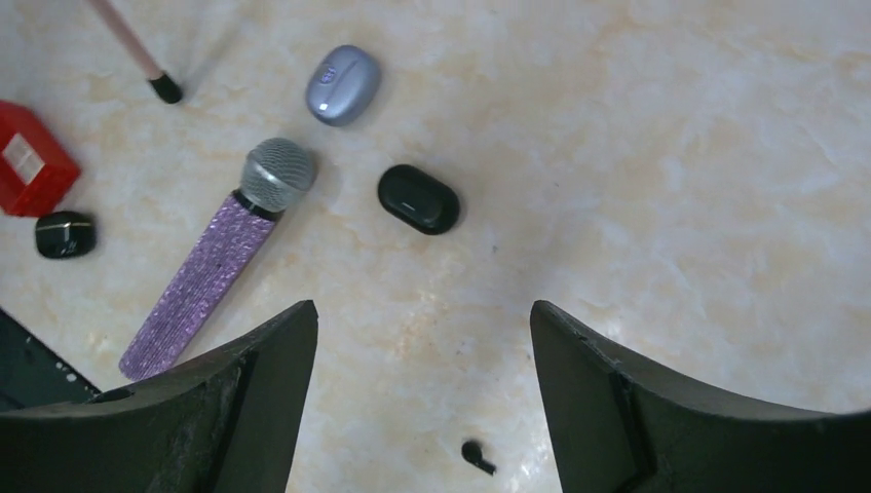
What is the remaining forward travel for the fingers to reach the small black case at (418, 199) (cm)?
15.5 cm
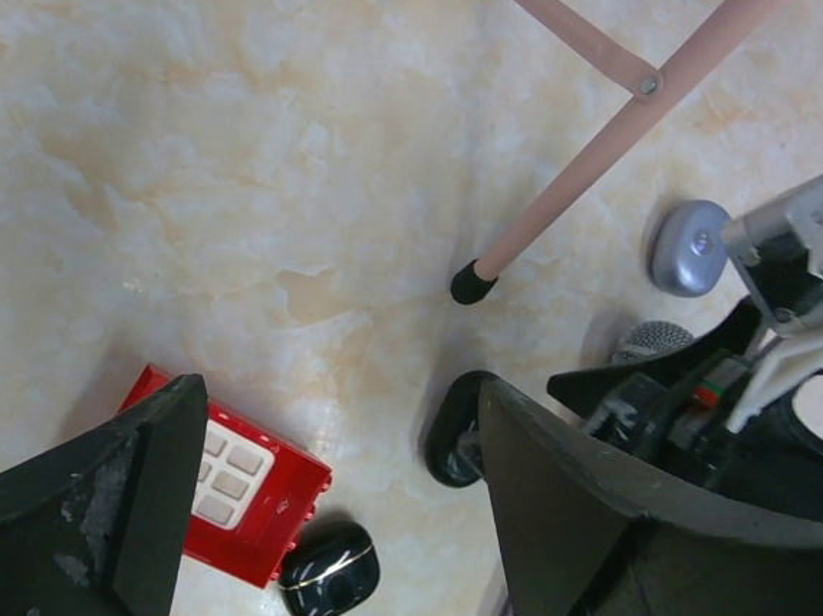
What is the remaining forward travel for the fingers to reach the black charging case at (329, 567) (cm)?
2.1 cm
